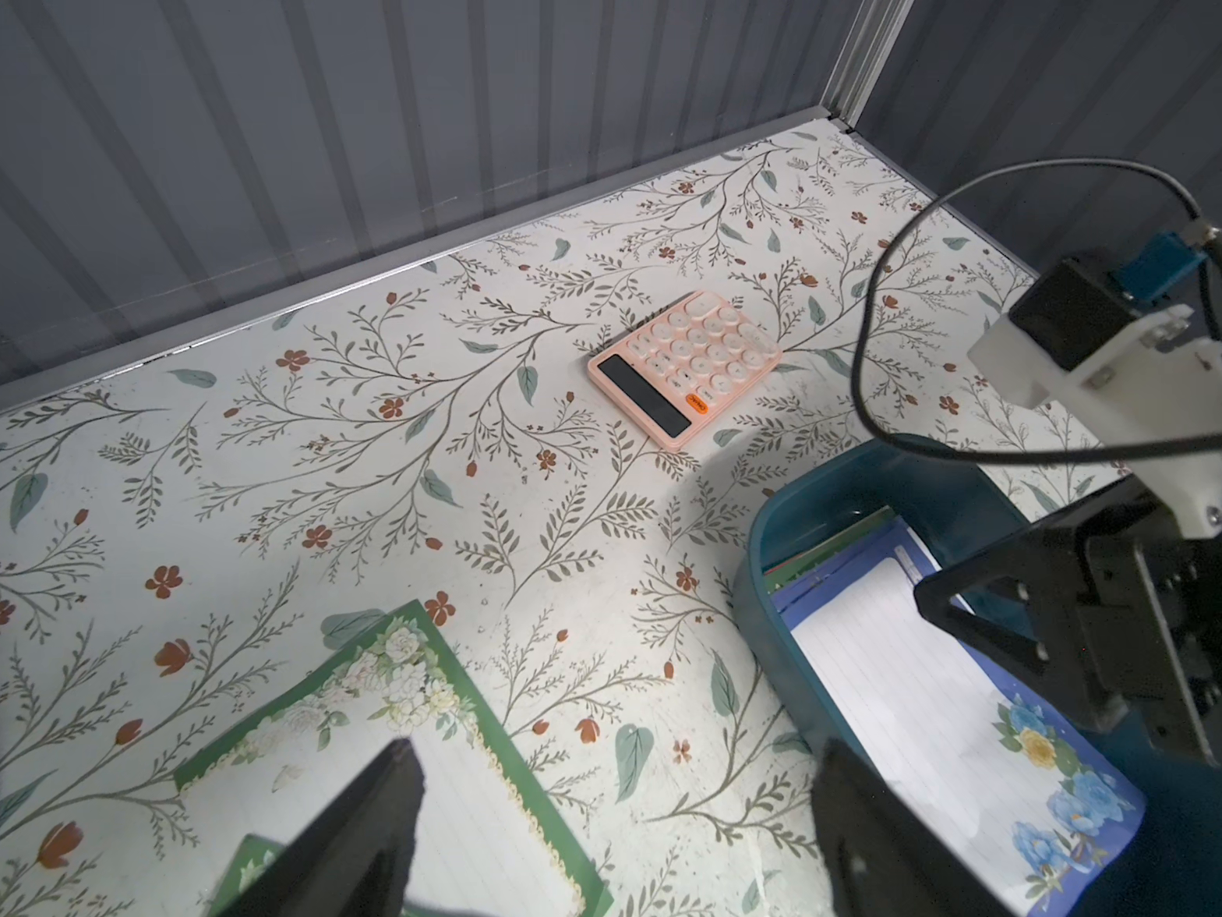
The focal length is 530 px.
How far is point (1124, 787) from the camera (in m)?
0.271
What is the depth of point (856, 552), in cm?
32.4
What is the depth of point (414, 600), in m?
0.286
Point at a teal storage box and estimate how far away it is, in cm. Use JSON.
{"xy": [1199, 875], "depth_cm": 24.1}
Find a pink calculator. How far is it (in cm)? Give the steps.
Pixel: (685, 365)
Edge pixels: (648, 322), (724, 408)
Size in the image = √((724 − 648)² + (408 − 322)²) = 115 px
Physical size ≈ 8.5 cm
Depth = focal length × physical size ÷ size in the image = 530 × 8.5 ÷ 115 = 39.2 cm
